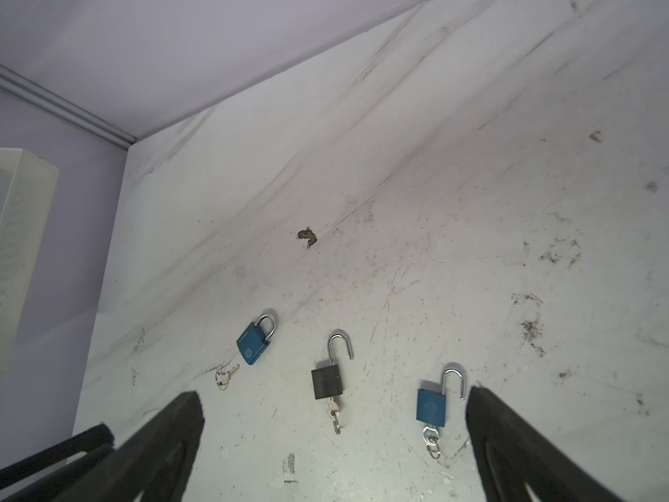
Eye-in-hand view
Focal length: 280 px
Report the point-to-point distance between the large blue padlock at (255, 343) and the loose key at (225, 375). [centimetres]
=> Approximately 7.6 centimetres
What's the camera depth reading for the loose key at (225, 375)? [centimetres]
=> Approximately 39.0 centimetres
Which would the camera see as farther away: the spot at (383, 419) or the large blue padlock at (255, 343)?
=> The large blue padlock at (255, 343)
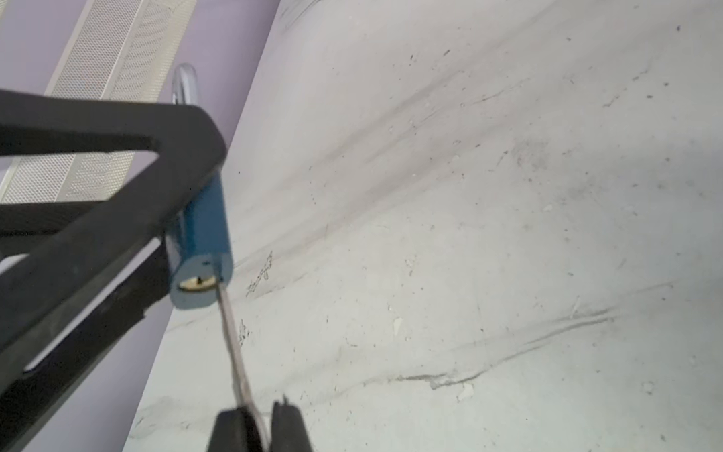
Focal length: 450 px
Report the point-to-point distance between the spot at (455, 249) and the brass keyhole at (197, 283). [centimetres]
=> Approximately 20.6 centimetres
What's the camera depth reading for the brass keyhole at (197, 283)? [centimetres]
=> Approximately 10.9 centimetres
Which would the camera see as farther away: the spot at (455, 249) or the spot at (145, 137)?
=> The spot at (455, 249)
